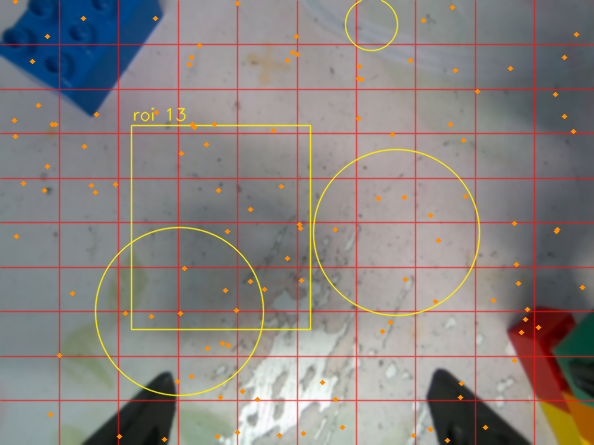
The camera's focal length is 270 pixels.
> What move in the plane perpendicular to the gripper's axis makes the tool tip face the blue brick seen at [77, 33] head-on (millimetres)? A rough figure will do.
left 99 millimeters / up 104 millimeters
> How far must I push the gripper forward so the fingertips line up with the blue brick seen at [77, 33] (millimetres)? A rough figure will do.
78 millimeters
